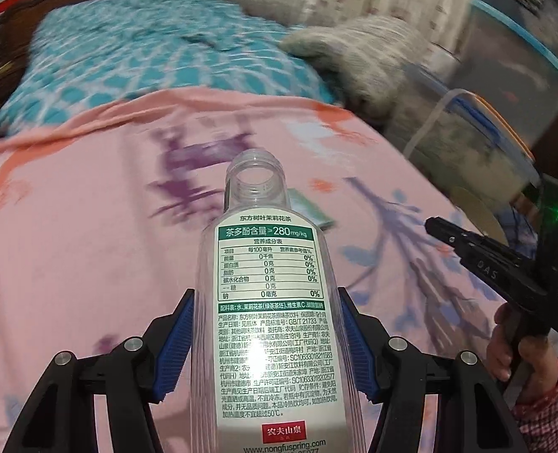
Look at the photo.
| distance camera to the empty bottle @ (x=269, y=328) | 8.2 cm |
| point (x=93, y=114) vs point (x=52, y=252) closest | point (x=52, y=252) |
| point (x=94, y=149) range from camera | 26.9 cm |
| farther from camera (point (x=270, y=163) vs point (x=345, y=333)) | point (x=270, y=163) |
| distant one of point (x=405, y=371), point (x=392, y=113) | point (x=392, y=113) |
